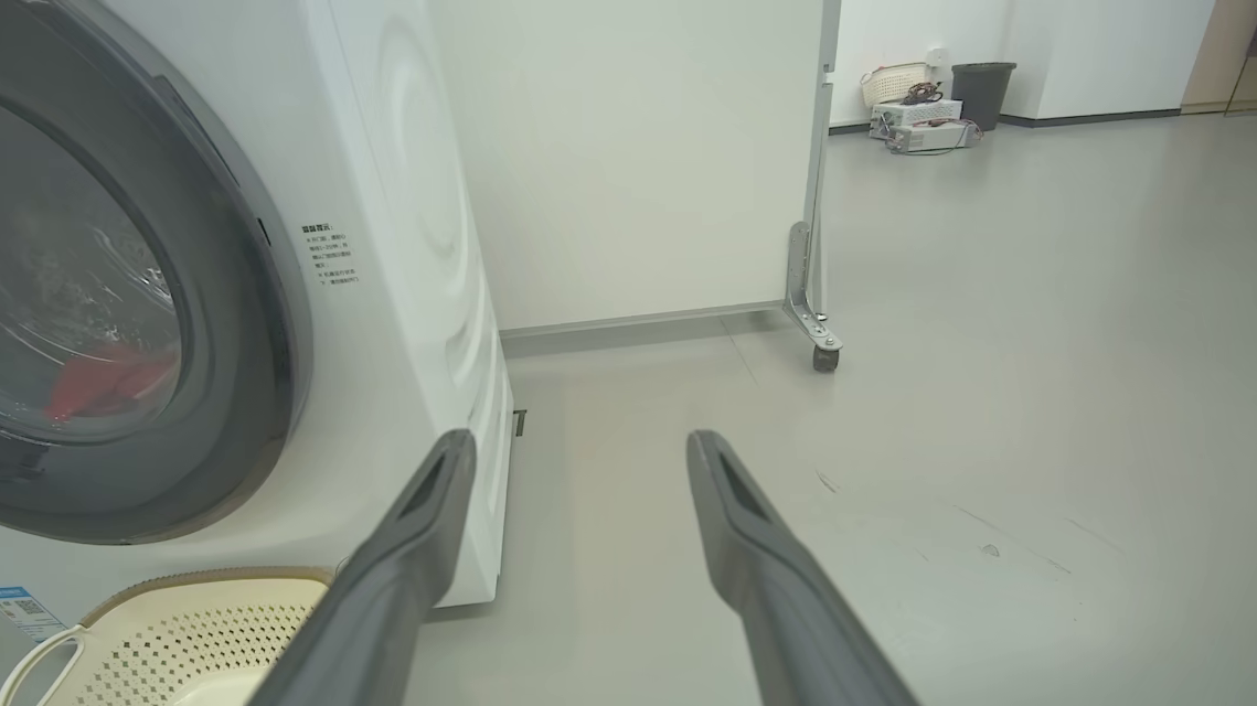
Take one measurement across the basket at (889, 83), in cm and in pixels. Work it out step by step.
Actual size ≈ 27.1 cm
Edges: (862, 91), (928, 73)
Size in the image = sqrt((928 - 862)^2 + (91 - 73)^2) = 68 px
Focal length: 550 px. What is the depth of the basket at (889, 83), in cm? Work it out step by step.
Depth = focal length * actual size / size in the image = 550 * 27.1 / 68 = 219.2 cm
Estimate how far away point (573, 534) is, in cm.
66.1
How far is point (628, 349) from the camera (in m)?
1.009
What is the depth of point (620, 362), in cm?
97.7
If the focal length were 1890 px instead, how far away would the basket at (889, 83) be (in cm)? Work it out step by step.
Depth = focal length * actual size / size in the image = 1890 * 27.1 / 68 = 753.2 cm
